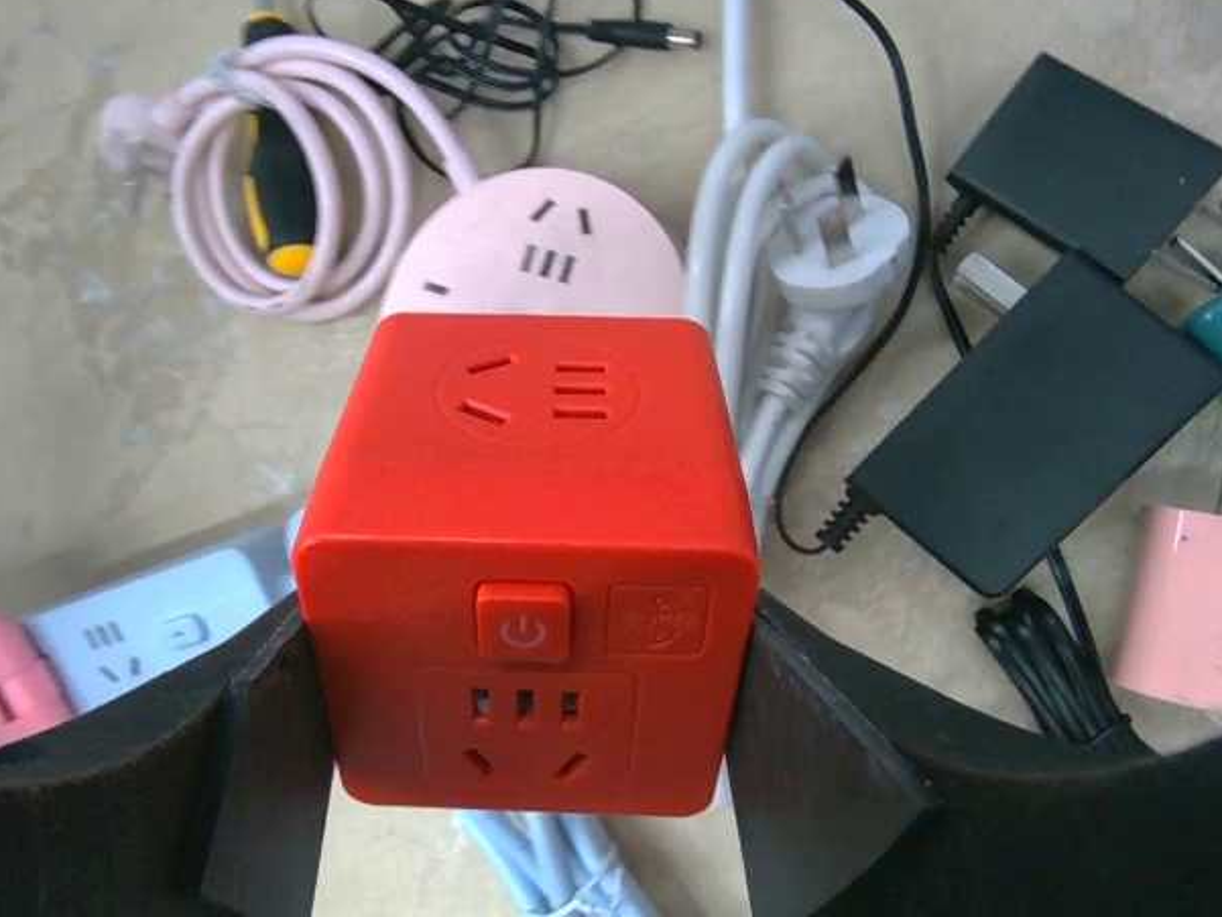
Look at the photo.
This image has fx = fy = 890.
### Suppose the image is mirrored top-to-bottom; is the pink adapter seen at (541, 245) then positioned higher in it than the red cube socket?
No

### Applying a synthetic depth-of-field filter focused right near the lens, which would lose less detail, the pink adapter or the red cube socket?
The red cube socket

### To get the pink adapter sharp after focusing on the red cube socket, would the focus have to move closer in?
No

